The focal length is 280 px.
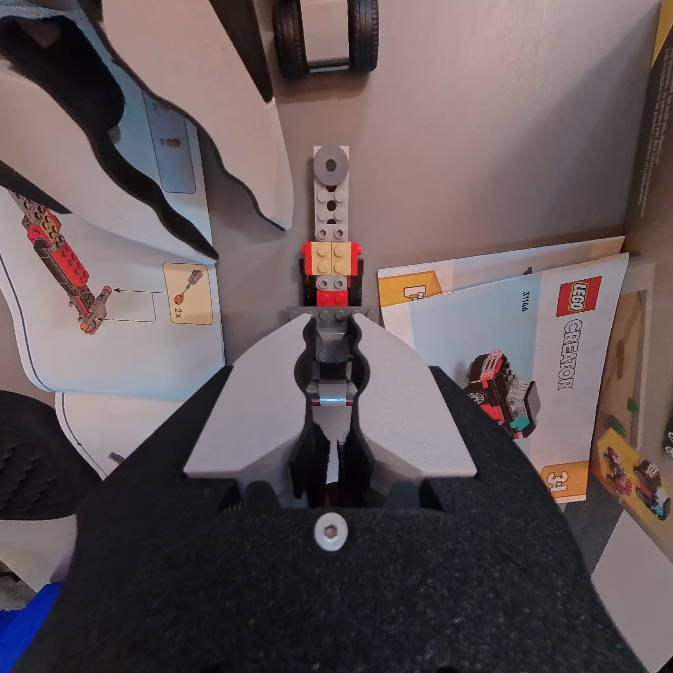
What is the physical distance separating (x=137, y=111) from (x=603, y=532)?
0.447 metres

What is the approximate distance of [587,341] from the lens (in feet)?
0.553

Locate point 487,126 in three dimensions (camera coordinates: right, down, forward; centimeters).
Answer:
(6.8, -9.5, 12.8)

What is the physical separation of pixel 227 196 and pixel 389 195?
82 millimetres

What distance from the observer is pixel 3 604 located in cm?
180.4

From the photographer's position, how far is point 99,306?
17.0cm

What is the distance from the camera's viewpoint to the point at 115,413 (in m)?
0.205

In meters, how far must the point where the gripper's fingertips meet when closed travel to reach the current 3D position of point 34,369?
0.199

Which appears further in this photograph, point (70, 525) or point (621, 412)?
point (70, 525)

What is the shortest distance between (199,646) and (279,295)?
0.476 feet

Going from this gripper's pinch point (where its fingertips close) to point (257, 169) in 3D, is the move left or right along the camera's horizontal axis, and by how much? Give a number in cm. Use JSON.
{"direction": "left", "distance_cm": 2.7}

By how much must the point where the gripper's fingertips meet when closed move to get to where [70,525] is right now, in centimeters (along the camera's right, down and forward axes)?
(-25.4, 19.0, 12.7)

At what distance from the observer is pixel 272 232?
0.151m

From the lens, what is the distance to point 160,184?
14.2cm

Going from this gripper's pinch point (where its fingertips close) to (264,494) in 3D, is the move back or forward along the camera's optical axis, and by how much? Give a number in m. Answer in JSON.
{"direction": "back", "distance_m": 0.086}

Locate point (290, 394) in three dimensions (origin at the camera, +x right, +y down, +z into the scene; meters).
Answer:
(-0.014, 0.017, 0.084)

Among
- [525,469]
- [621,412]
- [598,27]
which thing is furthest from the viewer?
[621,412]

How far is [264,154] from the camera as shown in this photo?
0.100m

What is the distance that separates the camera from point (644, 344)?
0.146m

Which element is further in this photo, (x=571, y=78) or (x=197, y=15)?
(x=571, y=78)

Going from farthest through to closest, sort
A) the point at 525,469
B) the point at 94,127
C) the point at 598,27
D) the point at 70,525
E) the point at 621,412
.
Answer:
the point at 70,525 > the point at 621,412 > the point at 598,27 > the point at 94,127 > the point at 525,469

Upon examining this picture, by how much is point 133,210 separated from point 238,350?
96mm

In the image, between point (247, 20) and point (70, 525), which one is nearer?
point (247, 20)

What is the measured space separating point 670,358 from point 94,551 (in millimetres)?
218

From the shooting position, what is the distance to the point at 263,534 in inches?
1.95

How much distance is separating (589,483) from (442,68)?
0.981ft

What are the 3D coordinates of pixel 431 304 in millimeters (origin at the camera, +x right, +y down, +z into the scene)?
(54, -18, 161)
